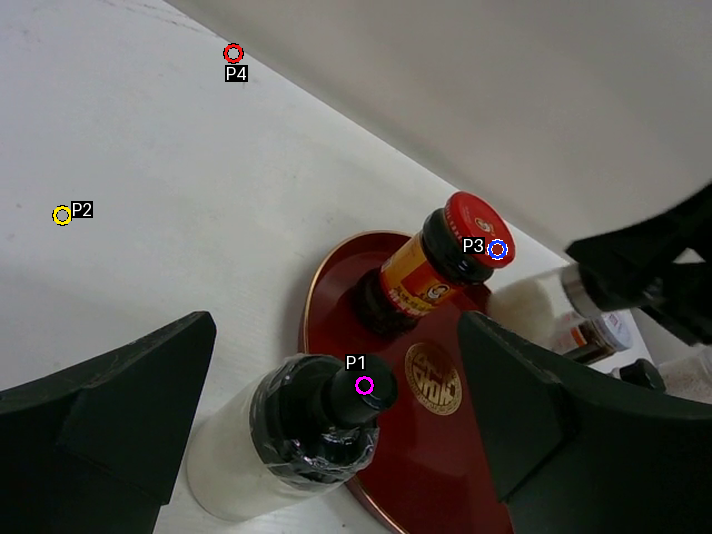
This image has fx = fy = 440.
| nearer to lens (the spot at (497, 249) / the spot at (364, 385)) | spot at (364, 385) |
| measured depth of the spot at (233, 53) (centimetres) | 50.5 |
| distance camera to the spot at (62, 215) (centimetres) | 28.6 |
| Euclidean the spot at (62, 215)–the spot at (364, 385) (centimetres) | 24.3 |
